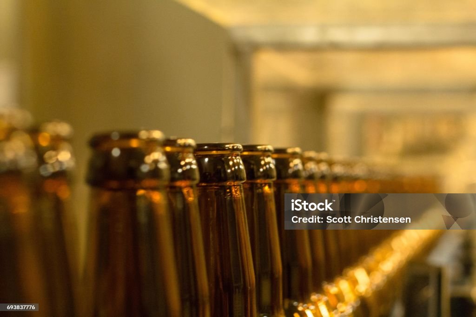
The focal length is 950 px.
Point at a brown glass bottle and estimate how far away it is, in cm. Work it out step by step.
Position in the image: (56, 215)
Edge pixels: (50, 122), (61, 315)
Size in the image = sqrt((61 - 50)^2 + (315 - 122)^2) = 193 px
Actual size: about 7.3 cm
Distance from the camera = focal length * actual size / size in the image = 950 * 7.3 / 193 = 35.9 cm
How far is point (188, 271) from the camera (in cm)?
40.2
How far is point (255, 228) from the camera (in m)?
0.479
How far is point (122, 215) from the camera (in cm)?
35.5
